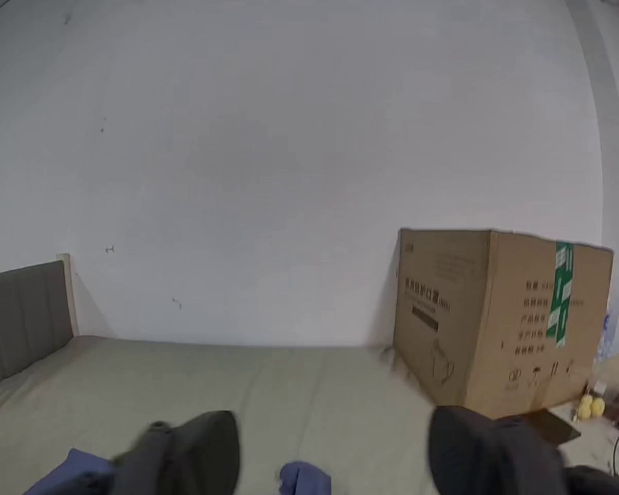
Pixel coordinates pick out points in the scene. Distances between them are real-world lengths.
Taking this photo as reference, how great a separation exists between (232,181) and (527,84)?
158.0cm

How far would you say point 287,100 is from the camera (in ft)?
3.62

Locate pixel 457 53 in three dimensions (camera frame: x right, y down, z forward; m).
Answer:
(0.680, -0.973, 1.101)

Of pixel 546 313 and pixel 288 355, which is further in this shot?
pixel 288 355

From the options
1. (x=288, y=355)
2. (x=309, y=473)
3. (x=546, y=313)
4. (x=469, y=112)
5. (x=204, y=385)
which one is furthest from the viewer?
(x=469, y=112)

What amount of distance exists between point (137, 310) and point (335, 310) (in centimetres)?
87.2

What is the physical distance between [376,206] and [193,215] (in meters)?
0.73

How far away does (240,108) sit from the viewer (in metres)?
1.10

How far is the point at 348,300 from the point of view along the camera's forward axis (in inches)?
45.71

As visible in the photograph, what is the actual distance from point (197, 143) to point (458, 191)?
1.11 meters

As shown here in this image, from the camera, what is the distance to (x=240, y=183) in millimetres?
1119

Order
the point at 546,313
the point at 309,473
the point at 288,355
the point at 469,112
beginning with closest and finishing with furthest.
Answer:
the point at 309,473
the point at 546,313
the point at 288,355
the point at 469,112

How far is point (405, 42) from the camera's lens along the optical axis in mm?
1096

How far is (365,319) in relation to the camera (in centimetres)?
116.8

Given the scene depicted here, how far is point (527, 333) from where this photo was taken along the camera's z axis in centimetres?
55.6

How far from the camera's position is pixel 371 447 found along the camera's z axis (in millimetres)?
524

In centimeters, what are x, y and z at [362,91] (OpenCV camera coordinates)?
(20.6, -66.4, 110.9)

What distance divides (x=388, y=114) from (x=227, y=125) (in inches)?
25.87

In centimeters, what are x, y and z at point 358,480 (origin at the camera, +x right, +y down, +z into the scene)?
(8.4, 44.1, 42.5)

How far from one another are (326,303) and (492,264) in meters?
0.72

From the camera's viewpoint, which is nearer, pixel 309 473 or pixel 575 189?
pixel 309 473

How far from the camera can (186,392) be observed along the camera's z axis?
73.1 cm
